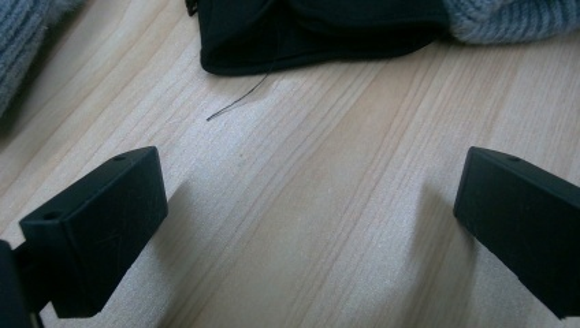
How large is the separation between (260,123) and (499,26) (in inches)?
4.13

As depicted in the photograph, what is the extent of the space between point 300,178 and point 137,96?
6.9 cm

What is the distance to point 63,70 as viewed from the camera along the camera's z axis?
0.116 metres

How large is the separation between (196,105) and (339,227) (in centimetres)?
6.8

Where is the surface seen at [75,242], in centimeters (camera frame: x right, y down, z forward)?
(-3.8, 1.4, 5.2)

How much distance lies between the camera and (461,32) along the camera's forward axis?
0.119m

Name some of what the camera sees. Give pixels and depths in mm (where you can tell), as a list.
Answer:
- black glove [308, 34]: 116 mm
- loose thread [235, 103]

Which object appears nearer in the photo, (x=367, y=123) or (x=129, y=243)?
(x=129, y=243)

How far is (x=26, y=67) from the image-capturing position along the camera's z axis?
10.8cm

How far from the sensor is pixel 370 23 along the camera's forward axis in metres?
0.108

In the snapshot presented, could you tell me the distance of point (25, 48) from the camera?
0.350ft

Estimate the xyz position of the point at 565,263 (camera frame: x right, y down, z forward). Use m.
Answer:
(0.053, 0.019, 0.057)

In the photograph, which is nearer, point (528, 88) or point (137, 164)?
point (137, 164)

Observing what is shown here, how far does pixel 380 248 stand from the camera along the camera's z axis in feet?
0.306

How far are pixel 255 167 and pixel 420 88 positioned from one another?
72 mm

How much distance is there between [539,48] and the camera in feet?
0.409

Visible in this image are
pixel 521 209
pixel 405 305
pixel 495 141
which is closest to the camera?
pixel 521 209

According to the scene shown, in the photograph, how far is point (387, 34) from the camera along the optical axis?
116mm
